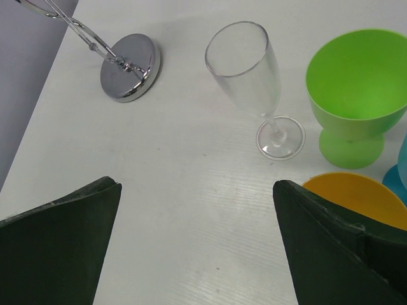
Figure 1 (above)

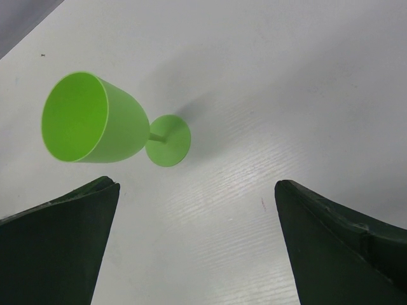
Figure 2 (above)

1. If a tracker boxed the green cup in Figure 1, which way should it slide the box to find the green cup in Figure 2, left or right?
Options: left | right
left
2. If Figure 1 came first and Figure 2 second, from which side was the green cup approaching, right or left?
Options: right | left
right
